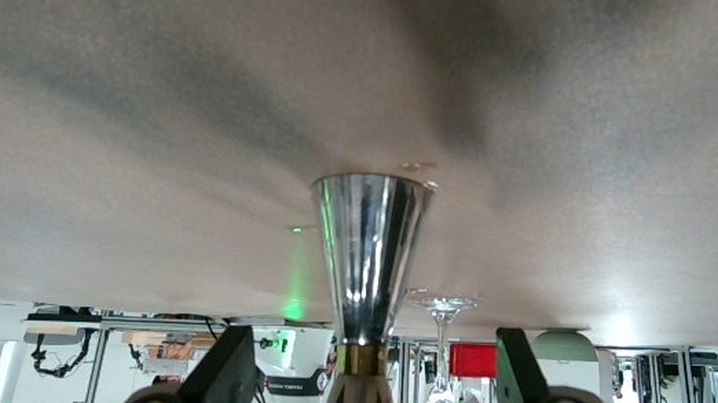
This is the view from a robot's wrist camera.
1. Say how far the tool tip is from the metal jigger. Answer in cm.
4.9 cm.
